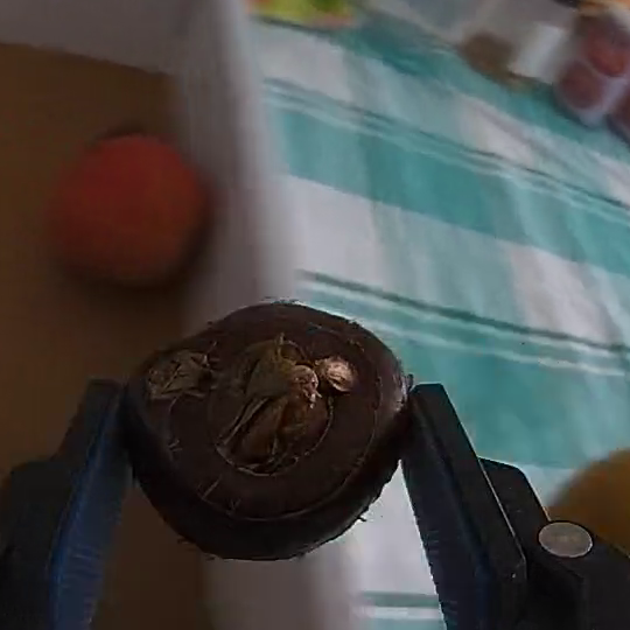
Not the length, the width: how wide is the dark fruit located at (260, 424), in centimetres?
4.5
